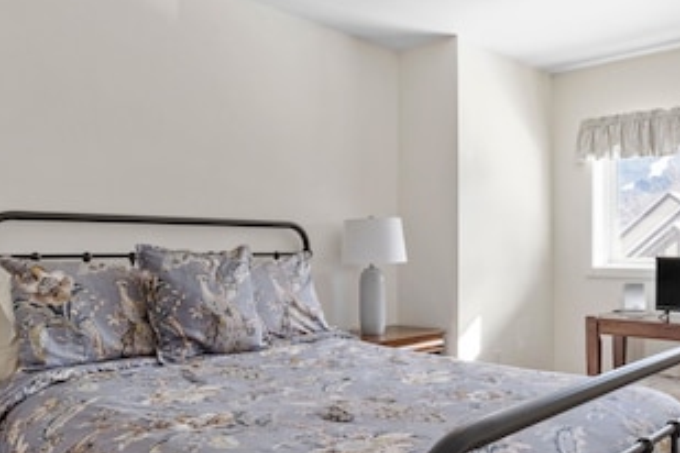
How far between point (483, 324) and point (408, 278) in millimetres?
538

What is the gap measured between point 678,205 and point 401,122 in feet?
6.01

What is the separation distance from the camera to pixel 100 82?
2.93 metres

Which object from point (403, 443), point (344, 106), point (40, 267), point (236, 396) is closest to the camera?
point (403, 443)

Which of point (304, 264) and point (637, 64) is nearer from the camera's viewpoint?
point (304, 264)

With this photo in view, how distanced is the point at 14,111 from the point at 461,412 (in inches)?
82.5

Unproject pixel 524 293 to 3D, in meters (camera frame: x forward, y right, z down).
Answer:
(4.28, 1.24, 0.45)

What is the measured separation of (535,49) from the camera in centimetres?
409

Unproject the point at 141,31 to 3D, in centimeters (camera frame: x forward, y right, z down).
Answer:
(306, -87, -87)

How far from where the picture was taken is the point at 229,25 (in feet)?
11.0

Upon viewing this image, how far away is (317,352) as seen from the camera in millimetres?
2628

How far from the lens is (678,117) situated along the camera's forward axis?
3863 mm

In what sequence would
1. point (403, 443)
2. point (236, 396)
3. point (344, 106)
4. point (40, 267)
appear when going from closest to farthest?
1. point (403, 443)
2. point (236, 396)
3. point (40, 267)
4. point (344, 106)

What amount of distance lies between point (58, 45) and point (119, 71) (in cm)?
26

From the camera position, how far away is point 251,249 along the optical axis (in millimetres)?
3395

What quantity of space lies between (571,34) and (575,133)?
858mm

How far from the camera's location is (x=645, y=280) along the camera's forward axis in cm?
407

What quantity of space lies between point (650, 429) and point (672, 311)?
2.40m

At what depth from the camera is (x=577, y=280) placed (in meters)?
4.41

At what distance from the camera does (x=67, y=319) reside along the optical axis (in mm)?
2349

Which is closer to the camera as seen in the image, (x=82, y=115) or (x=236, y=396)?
(x=236, y=396)

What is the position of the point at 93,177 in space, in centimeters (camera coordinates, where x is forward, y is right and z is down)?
(291, -104, -21)

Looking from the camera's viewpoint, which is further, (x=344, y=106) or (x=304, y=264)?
(x=344, y=106)
